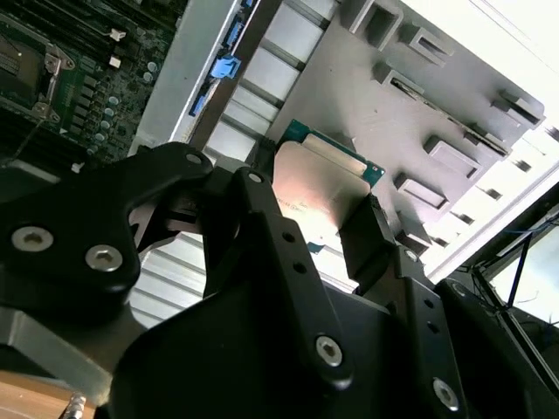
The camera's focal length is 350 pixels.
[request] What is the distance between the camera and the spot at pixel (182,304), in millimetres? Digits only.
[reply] 478
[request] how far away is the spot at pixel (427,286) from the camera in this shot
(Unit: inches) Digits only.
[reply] 4.2
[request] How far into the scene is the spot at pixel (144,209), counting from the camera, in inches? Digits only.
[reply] 3.5
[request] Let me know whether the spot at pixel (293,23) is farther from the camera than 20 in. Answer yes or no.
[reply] No
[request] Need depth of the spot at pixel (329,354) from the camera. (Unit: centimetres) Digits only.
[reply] 6.5
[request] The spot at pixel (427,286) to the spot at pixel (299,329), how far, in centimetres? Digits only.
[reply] 6.1
